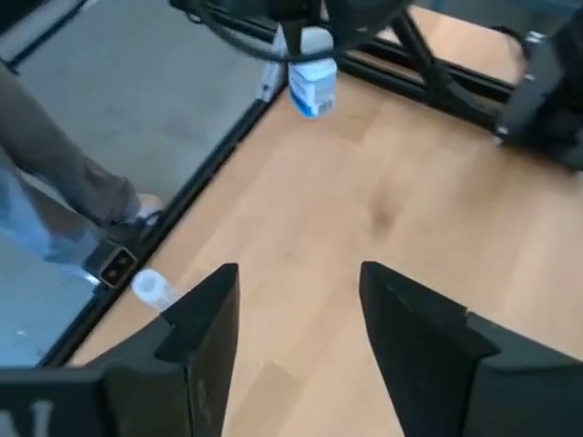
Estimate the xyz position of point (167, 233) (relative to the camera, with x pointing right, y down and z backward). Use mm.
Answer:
(-164, 20, -506)

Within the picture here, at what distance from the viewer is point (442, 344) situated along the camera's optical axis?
0.069m

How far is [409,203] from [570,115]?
21.3 centimetres

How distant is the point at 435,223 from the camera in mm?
493

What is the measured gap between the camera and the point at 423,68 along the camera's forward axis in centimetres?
52.9

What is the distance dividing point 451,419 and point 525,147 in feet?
1.767

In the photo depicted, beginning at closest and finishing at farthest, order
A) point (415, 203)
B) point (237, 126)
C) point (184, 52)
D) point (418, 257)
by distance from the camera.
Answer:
point (418, 257) < point (415, 203) < point (237, 126) < point (184, 52)

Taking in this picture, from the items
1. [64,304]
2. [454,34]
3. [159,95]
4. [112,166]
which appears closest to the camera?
[454,34]

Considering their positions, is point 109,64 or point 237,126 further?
point 109,64

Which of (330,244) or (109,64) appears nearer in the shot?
(330,244)

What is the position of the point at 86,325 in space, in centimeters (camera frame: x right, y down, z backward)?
(-24.3, 12.7, -44.8)

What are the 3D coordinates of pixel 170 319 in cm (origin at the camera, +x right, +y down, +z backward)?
(-2.2, 1.9, -7.1)

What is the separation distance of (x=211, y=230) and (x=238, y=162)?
0.109 metres

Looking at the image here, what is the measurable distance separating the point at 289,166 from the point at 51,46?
194.6cm

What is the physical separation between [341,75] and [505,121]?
9.47 inches

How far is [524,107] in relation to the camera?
535mm

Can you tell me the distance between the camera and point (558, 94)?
486 mm

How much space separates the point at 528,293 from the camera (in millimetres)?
450

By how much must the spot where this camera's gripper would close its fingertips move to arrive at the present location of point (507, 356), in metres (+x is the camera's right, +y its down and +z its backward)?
(0.028, 0.003, 0.049)

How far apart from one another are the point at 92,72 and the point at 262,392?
1.845 meters

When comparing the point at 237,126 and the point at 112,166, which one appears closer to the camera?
the point at 237,126

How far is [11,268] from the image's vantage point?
4.571 feet

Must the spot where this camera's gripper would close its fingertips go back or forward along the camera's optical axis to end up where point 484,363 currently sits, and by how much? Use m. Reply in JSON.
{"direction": "back", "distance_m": 0.050}

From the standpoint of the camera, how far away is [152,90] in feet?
5.566

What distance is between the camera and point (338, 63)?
60.7cm

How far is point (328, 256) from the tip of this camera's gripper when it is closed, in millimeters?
372

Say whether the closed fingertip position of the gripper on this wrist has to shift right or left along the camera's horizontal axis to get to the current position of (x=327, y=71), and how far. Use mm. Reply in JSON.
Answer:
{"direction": "right", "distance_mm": 31}
